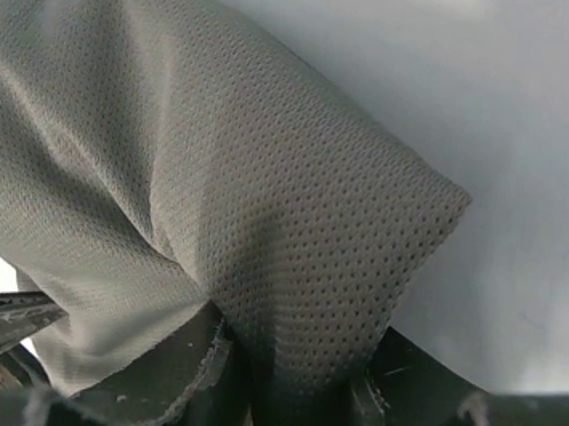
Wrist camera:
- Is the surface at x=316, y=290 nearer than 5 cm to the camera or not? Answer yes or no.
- No
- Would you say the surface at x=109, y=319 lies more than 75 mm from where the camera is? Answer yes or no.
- Yes
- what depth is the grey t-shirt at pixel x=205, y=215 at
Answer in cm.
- 11.0 cm
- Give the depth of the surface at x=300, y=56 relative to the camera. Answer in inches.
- 4.8 in
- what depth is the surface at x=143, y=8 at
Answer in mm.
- 127 mm
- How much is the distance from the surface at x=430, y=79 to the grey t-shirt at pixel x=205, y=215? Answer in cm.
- 4.5 cm
